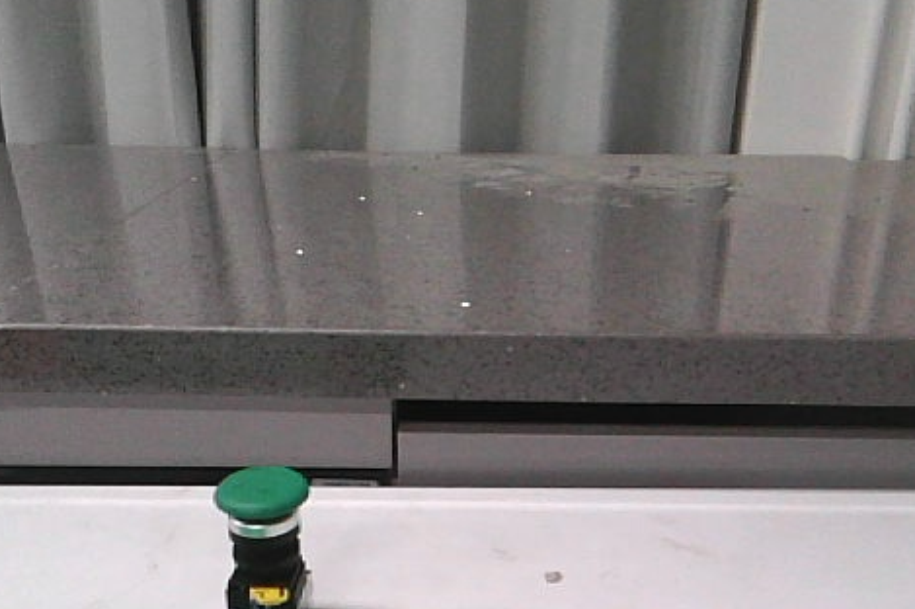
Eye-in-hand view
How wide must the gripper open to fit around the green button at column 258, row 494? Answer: 3.7 cm
